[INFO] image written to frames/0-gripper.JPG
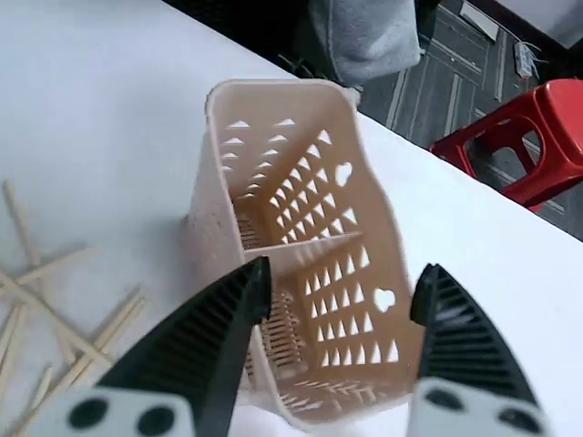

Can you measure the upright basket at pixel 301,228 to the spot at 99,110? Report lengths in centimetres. The distance is about 19 cm.
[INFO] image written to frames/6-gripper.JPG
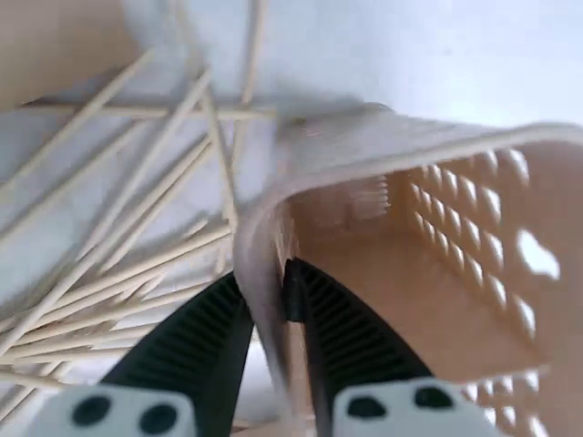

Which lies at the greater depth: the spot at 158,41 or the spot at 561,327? The spot at 158,41, it's more distant.
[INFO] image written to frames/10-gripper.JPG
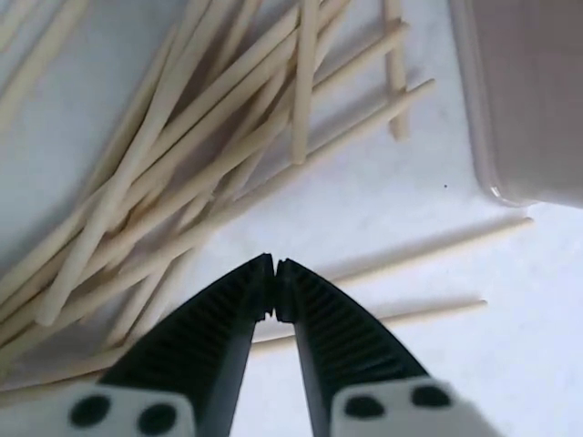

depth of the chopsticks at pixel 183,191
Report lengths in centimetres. Roughly 14 cm from the viewpoint.
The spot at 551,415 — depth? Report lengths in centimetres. I'd estimate 19 cm.
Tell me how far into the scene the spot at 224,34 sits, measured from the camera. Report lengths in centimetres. The depth is 14 cm.
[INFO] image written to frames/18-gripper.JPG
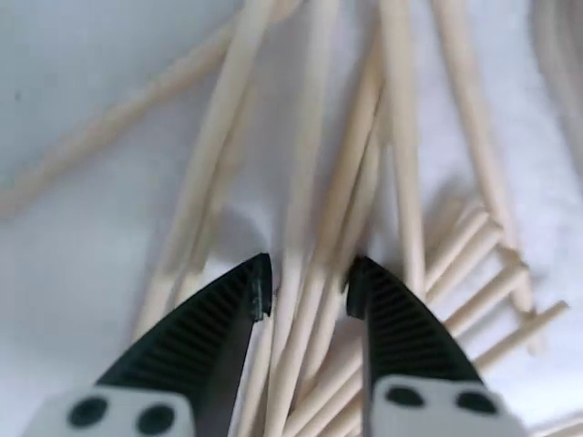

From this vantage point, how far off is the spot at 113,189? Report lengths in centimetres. It's roughly 11 cm from the lens.
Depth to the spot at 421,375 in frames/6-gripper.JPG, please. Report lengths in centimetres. 8 cm.
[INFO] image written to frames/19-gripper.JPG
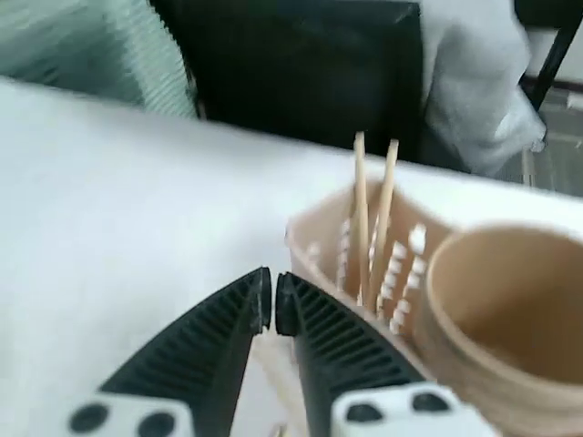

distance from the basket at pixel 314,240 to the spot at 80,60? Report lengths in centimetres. ~85 cm
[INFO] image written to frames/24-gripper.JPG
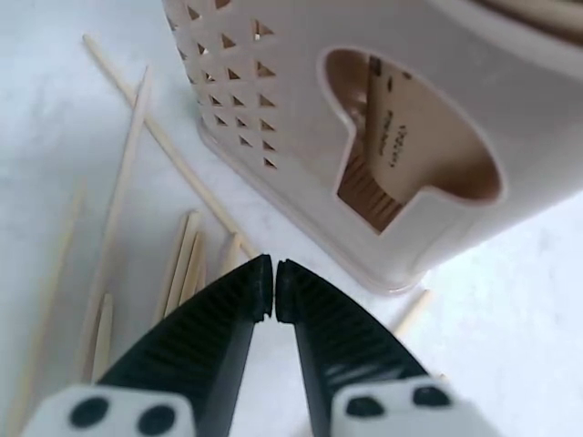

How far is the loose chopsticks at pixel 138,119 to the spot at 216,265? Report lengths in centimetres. That's roughly 10 cm.
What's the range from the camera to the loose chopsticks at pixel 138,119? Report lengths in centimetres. 24 cm from the camera.
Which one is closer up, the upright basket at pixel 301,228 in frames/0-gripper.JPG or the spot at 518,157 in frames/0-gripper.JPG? The upright basket at pixel 301,228 in frames/0-gripper.JPG sits closer.
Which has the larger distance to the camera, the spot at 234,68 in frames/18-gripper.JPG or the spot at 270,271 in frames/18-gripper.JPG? the spot at 270,271 in frames/18-gripper.JPG
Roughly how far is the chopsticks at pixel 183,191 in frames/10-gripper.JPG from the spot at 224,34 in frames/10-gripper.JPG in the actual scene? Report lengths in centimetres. Approximately 6 cm.
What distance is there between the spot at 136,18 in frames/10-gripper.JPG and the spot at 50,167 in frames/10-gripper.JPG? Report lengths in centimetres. Straight line: 6 cm.
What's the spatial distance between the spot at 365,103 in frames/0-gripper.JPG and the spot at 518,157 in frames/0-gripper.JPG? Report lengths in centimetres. Estimated: 63 cm.
